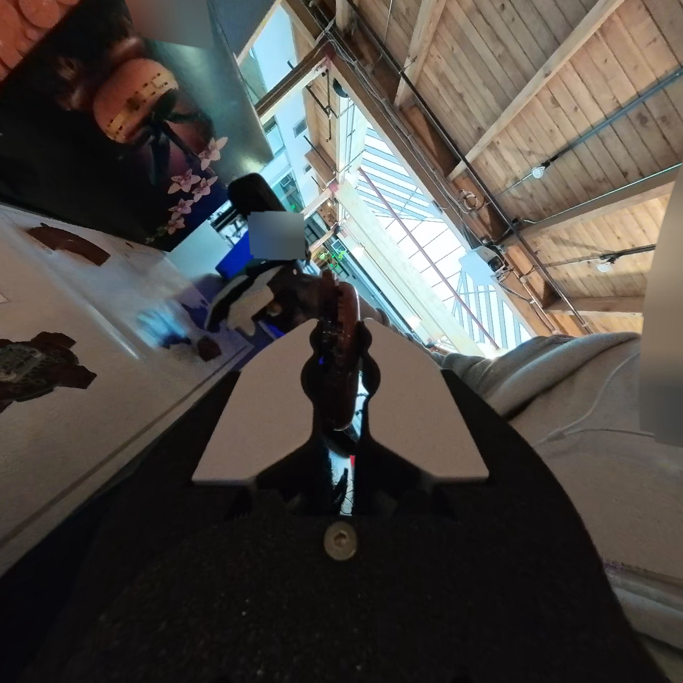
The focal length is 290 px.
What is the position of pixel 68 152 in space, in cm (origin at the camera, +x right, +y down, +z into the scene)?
(-18.6, -12.8, 19.5)

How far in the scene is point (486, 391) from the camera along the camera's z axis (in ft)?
1.22

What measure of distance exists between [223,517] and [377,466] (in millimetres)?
36

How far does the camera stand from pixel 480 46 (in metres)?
2.72

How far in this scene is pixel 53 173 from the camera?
199mm

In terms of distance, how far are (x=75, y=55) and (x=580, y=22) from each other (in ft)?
11.24

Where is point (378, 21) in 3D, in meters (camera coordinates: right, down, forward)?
(0.440, -3.821, 3.422)

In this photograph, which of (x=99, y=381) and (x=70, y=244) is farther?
(x=70, y=244)

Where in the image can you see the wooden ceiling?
[517, 92]

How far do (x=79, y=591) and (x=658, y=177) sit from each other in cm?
356.5

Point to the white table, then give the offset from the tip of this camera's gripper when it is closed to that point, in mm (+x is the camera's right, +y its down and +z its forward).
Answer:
(107,420), offset (-116, 48, -3)

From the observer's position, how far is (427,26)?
9.099 ft

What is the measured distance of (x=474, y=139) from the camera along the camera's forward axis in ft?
11.56

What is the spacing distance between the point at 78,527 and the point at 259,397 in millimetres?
91

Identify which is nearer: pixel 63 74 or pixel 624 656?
pixel 624 656

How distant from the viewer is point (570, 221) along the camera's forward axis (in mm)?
2908

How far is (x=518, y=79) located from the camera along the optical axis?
2.65 metres

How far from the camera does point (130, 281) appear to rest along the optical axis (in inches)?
10.08
